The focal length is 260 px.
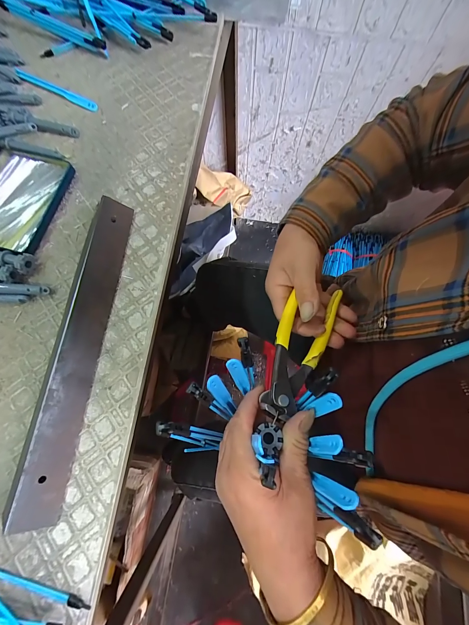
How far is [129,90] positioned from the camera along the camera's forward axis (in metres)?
0.361

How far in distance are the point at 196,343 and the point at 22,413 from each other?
0.732 m

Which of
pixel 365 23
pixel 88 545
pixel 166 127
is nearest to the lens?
pixel 88 545

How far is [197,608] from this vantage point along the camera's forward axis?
0.810 m

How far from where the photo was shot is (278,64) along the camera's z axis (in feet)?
1.949

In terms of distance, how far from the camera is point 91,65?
1.226 ft

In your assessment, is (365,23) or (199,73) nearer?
(199,73)

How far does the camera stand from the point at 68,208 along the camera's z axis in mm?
313

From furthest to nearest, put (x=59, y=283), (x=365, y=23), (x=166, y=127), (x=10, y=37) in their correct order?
(x=365, y=23) > (x=10, y=37) > (x=166, y=127) > (x=59, y=283)

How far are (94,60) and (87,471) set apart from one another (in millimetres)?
536

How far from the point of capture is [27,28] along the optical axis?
1.290 feet

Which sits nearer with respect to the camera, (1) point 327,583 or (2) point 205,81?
(1) point 327,583

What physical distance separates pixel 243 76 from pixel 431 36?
38.9 cm

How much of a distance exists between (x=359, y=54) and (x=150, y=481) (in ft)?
3.874

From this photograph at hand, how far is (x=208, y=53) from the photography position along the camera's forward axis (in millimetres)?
378

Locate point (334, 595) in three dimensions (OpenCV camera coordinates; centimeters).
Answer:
(6.8, 19.1, 17.4)

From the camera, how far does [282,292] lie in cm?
26.8

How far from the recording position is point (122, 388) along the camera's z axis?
0.839 feet

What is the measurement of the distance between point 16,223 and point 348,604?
1.548 feet

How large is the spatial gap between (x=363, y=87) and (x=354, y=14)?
0.489 ft

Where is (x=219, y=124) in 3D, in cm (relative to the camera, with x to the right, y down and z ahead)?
(-4.5, -55.2, 75.8)

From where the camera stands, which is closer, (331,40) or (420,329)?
(420,329)

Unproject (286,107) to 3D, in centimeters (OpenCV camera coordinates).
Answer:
(13.8, -54.2, 68.1)
